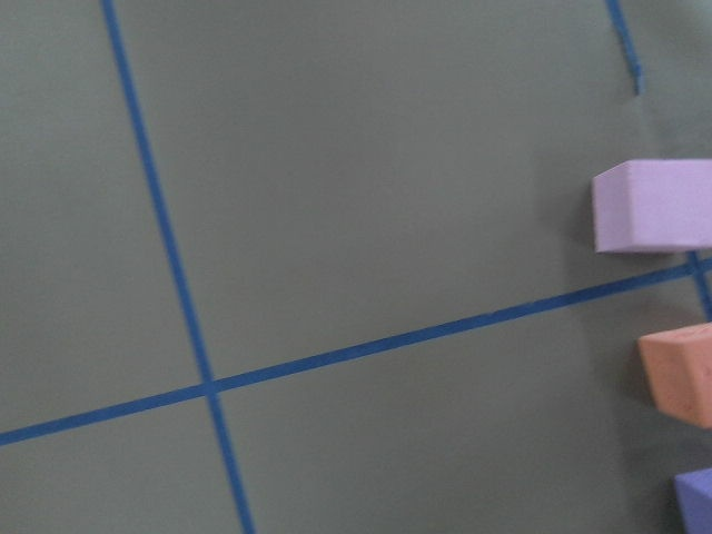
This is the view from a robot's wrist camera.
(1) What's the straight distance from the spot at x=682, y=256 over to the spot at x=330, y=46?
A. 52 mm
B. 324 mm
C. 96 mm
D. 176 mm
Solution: B. 324 mm
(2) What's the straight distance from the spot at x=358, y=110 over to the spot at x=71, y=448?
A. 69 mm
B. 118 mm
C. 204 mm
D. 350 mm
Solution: D. 350 mm
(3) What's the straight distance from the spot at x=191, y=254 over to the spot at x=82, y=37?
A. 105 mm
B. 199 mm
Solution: B. 199 mm
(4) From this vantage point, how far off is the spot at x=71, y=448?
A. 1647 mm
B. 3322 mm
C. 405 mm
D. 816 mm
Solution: C. 405 mm
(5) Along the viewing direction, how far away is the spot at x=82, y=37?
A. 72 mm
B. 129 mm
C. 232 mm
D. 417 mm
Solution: D. 417 mm
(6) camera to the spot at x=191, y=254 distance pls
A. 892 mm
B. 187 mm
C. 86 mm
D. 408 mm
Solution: D. 408 mm
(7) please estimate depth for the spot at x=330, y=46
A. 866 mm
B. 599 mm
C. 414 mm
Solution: C. 414 mm
